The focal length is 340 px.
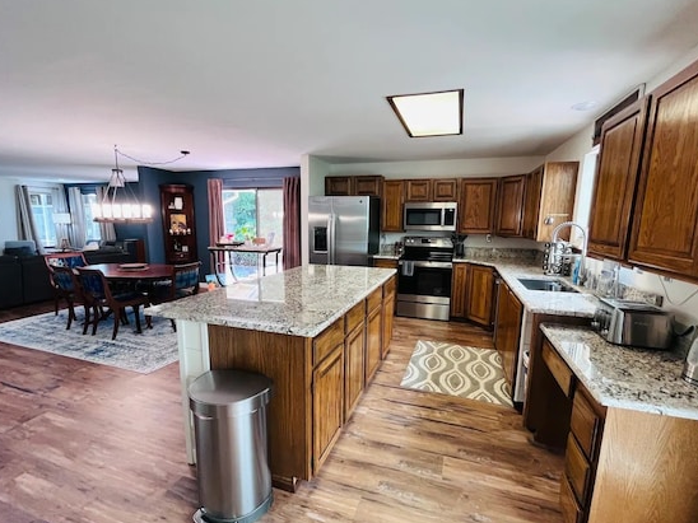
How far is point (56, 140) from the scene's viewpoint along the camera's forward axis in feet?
14.1

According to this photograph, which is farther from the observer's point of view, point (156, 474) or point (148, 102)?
point (148, 102)

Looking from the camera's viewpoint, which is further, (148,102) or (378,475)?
(148,102)

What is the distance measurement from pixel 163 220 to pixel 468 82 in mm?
6607

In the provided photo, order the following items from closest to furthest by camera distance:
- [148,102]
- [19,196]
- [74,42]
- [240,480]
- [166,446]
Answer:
[240,480] < [74,42] < [166,446] < [148,102] < [19,196]

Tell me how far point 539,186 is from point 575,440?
3019 millimetres

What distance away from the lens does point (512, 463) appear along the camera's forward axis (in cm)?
209

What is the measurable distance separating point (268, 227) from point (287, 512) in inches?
235

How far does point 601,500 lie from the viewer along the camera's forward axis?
1.32 metres

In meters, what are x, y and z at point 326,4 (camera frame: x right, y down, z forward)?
(-0.10, -1.12, 1.55)

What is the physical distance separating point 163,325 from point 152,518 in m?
3.41

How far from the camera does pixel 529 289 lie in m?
2.96

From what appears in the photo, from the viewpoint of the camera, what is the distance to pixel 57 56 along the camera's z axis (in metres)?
2.06

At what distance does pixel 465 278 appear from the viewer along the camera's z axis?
4893mm

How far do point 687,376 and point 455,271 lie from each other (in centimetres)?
356

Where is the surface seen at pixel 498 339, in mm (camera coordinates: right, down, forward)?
(1603, 843, 3624)

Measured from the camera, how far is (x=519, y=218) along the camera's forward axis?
464 cm

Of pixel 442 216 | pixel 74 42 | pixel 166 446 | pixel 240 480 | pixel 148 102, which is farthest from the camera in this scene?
pixel 442 216

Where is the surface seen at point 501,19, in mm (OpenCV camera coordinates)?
(710, -1123, 1646)

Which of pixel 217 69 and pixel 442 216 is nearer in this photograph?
pixel 217 69

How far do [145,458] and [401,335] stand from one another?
3.04 metres

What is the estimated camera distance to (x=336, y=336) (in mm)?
2098

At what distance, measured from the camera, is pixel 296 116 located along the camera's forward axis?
3229 mm
